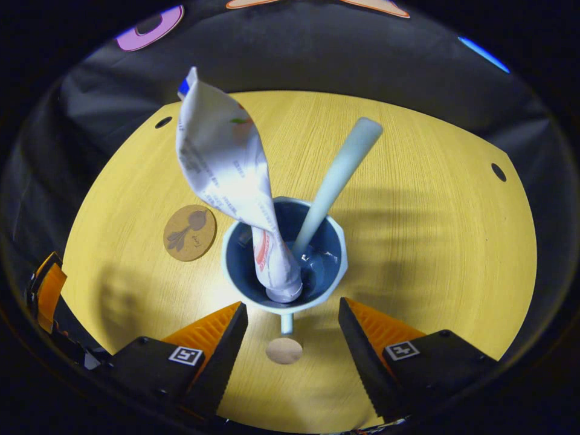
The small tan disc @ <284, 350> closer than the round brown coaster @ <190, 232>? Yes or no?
Yes
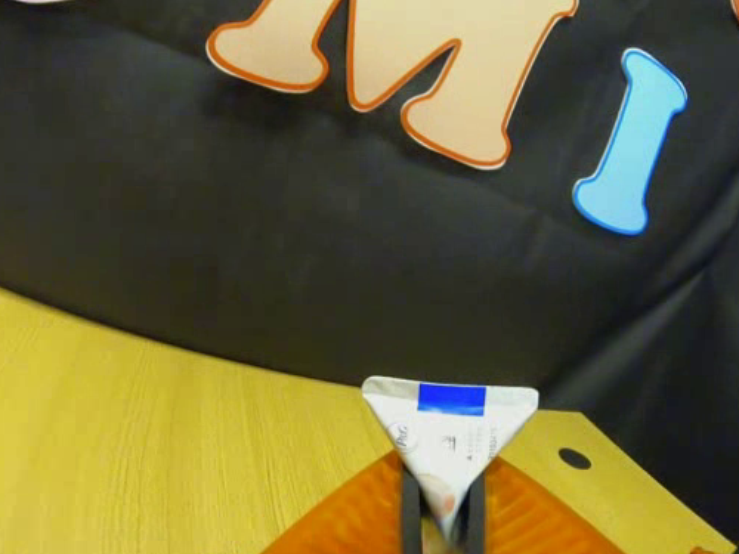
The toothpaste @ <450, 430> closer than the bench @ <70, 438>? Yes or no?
Yes
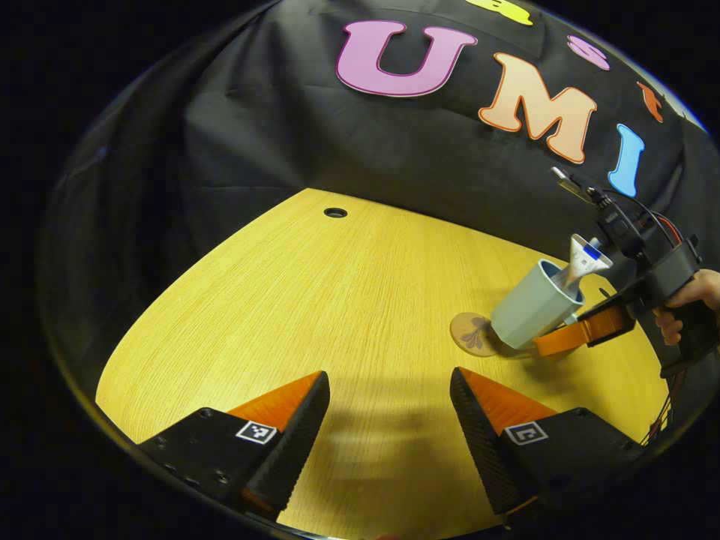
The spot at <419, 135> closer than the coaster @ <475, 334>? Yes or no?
No
